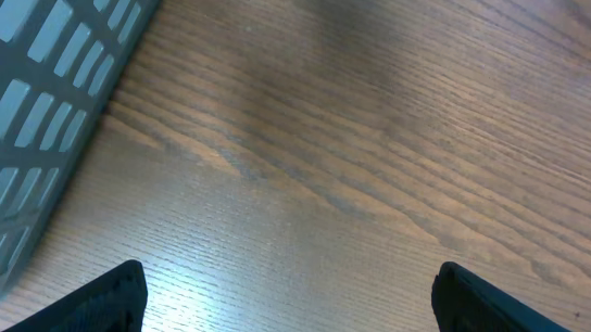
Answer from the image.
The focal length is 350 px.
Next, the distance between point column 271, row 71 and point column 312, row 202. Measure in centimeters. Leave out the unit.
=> 10.5
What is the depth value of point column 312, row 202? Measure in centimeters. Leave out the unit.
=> 26.7
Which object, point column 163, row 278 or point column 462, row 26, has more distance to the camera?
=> point column 462, row 26
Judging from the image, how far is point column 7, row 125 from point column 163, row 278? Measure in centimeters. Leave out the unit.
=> 15.0
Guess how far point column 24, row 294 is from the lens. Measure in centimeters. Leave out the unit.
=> 23.7
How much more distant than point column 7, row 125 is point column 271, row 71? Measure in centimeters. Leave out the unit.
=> 13.3
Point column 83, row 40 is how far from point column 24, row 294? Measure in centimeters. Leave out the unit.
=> 18.5
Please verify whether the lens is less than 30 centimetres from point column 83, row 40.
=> Yes.
